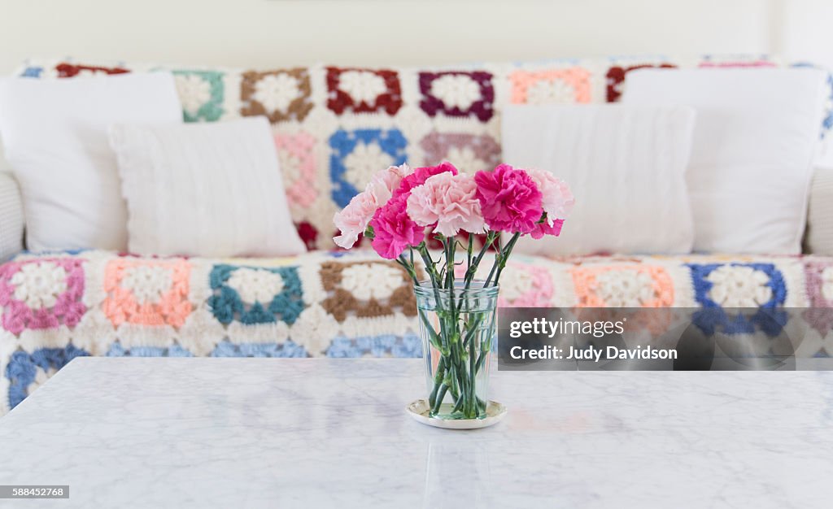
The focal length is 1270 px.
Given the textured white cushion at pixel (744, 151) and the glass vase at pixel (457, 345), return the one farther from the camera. the textured white cushion
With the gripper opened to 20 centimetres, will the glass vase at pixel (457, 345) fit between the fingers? yep
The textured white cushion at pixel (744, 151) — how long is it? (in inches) 15.8 inches
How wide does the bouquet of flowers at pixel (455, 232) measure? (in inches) 10.4 inches
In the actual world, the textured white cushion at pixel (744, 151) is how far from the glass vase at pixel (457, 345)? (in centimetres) 131.4 centimetres
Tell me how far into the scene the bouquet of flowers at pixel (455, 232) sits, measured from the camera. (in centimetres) 147.0 centimetres
